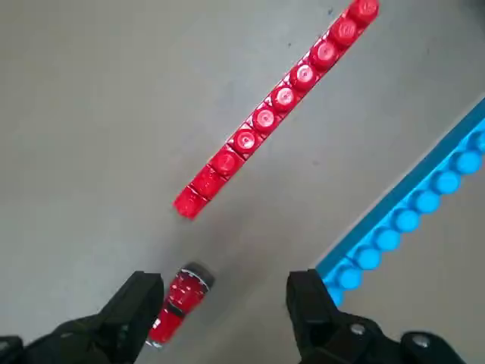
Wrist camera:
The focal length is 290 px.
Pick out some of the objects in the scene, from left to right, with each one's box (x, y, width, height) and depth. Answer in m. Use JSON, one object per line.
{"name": "red lego brick strip", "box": [174, 0, 205, 219], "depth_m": 0.310}
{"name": "blue lego brick strip", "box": [316, 99, 169, 207], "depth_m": 0.336}

